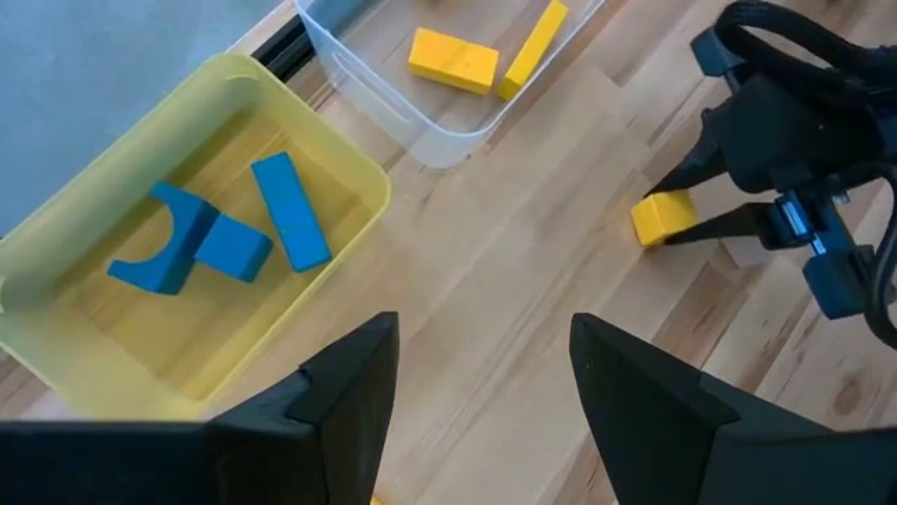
If the blue block located at (285, 197) is tapped gently on its left side as the camera sees it, so it shifts a bit, are the yellow bar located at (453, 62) and the blue block located at (285, 197) further apart or closer together afterwards? Return JSON.
Answer:
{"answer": "closer together"}
Suppose the robot wants the yellow bin located at (135, 351) dead centre in its view. Should it rotate the camera right or left? Return JSON.
Answer:
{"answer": "left"}
In standard pixel coordinates, does the yellow bar have a smaller x-coordinate than the blue block located at (285, 197)? Return JSON.
Answer:
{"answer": "no"}
Suppose a robot must pull the yellow bin located at (135, 351), not push it, so it lines up with the image centre. Which side of the yellow bin located at (135, 351) should the gripper hold, right or left? Return JSON.
Answer:
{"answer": "right"}
